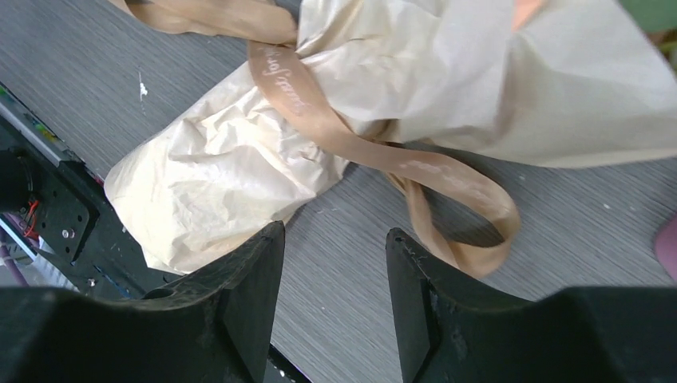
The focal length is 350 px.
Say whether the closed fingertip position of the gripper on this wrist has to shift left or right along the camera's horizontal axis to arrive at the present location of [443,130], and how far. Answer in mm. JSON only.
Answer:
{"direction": "right", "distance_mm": 47}

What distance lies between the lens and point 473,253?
203 millimetres

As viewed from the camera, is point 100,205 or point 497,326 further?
point 100,205

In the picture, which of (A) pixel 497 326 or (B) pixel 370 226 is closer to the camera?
(A) pixel 497 326

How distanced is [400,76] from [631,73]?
3.19 inches

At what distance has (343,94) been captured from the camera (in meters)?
0.164

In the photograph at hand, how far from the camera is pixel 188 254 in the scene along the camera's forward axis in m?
0.237

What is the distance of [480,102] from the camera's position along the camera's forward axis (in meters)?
0.136

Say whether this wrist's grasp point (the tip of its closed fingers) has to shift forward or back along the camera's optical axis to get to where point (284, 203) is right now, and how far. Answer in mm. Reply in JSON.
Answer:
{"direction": "forward", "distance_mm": 62}

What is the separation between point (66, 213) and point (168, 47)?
19.7 centimetres

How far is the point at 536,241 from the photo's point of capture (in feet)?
0.664

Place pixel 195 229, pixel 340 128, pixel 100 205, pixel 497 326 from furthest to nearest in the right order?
pixel 100 205 → pixel 195 229 → pixel 340 128 → pixel 497 326

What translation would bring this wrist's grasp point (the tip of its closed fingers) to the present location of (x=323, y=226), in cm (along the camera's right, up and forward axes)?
(-0.9, -0.7, 10.0)

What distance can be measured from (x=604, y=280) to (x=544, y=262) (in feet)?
0.102

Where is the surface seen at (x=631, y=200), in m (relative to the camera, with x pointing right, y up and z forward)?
(0.157, -0.004, 0.184)

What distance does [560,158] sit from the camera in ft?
0.521

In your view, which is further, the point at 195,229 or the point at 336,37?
the point at 195,229

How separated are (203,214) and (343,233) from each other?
94mm

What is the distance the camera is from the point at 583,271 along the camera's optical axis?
196 mm

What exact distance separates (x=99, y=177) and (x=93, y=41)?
0.124 meters

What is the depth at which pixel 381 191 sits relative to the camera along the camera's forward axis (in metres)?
0.232

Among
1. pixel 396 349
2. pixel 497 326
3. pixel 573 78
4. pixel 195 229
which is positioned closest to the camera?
pixel 497 326

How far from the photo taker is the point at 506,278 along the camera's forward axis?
21.1cm

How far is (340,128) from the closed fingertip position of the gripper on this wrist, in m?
0.052

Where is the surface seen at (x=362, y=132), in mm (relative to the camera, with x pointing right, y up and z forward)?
(10, 28, 164)

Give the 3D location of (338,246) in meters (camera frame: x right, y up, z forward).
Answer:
(-0.001, -0.039, 0.248)

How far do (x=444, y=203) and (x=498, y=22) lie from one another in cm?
11.5
